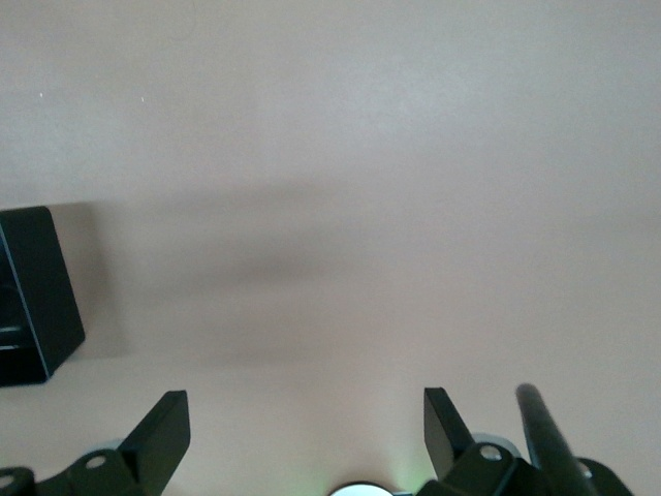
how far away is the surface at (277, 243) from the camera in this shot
0.589 m.
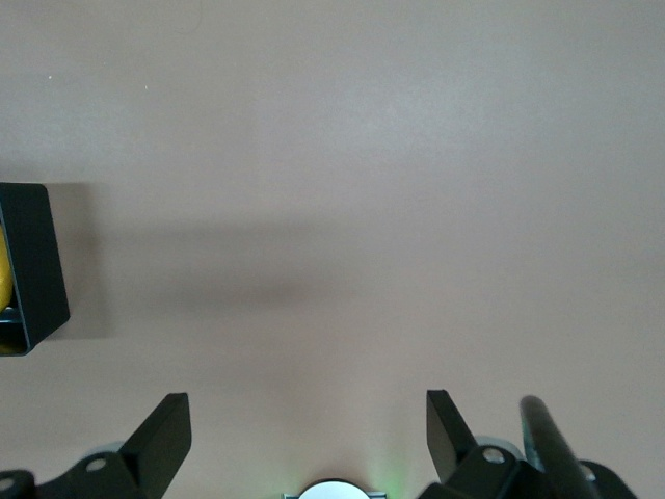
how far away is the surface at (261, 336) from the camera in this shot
0.650 m.
